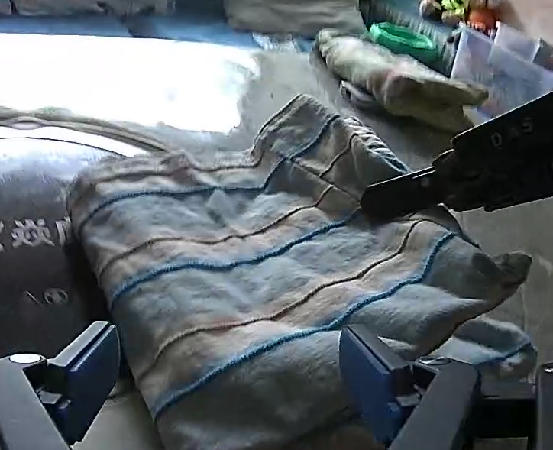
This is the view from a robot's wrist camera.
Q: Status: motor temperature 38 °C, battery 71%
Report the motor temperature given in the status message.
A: 38 °C
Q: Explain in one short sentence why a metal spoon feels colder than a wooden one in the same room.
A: Metal conducts heat away from your hand faster than wood does.
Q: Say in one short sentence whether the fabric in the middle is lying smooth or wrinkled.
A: The fabric is wrinkled.
Q: please estimate depth for point (x=383, y=41)
A: 1.967 metres
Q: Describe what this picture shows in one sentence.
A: A striped cloth lies on a dark surface with black robotic gripper parts around it, while another bundle of fabric, a green item and clear plastic containers sit in the background.
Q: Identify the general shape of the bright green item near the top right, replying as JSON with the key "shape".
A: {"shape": "round"}
Q: How far is point (x=118, y=90) from where the picture was taken?
A: 0.487 metres
